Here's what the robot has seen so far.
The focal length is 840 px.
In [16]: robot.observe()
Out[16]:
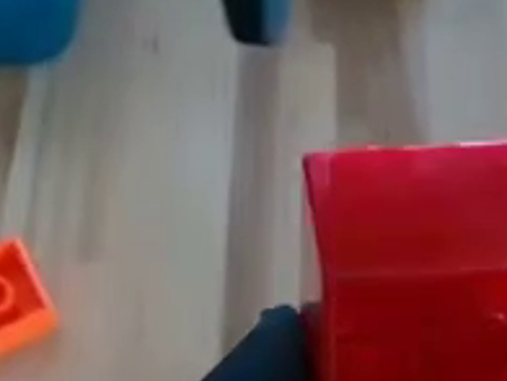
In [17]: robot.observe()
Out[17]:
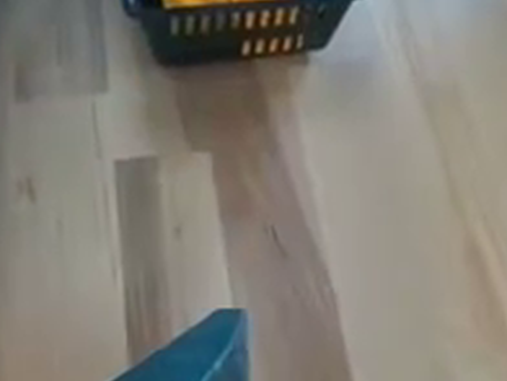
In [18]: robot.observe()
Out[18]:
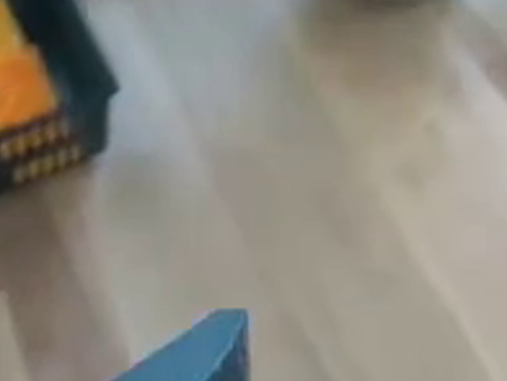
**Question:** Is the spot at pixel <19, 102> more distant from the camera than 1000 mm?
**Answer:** no

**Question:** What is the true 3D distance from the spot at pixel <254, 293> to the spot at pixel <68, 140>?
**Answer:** about 115 mm

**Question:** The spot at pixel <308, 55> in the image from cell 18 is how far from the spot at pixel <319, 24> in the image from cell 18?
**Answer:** about 25 mm

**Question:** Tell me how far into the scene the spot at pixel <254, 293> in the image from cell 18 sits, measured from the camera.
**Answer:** about 385 mm

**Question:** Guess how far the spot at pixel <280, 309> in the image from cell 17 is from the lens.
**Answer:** about 359 mm

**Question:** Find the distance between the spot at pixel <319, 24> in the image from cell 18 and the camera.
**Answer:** about 482 mm

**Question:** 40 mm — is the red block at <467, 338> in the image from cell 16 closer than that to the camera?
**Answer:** no

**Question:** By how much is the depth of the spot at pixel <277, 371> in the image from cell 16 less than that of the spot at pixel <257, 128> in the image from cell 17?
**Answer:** 326 mm

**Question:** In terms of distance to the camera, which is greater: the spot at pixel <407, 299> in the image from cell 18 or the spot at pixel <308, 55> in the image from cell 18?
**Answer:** the spot at pixel <308, 55> in the image from cell 18

